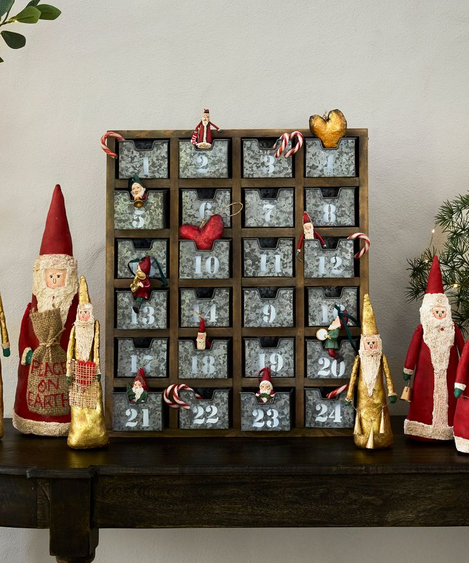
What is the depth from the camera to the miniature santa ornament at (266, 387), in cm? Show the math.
Edge pixels: (268, 367), (263, 403)
Physical span across the line of sight: about 7.8 cm
Apparent span = sqrt((268 - 263)^2 + (403 - 367)^2) = 36 px
Focal length: about 590 px
Distance = focal length * physical span / apparent span = 590 * 7.8 / 36 = 127.8 cm
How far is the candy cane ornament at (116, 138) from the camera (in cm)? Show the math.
Edge pixels: (118, 133), (107, 155)
Physical span across the line of sight: about 5.5 cm
Apparent span = sqrt((118 - 107)^2 + (155 - 133)^2) = 25 px
Distance = focal length * physical span / apparent span = 590 * 5.5 / 25 = 129.8 cm
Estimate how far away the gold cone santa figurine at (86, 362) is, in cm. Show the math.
Edge pixels: (84, 277), (83, 450)
Physical span across the line of sight: about 35.0 cm
Apparent span = sqrt((84 - 83)^2 + (450 - 277)^2) = 173 px
Distance = focal length * physical span / apparent span = 590 * 35.0 / 173 = 119.4 cm
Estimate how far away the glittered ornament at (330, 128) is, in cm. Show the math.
Edge pixels: (332, 109), (332, 148)
Physical span across the line of sight: about 8.5 cm
Apparent span = 148 - 109 = 39 px
Distance = focal length * physical span / apparent span = 590 * 8.5 / 39 = 128.6 cm
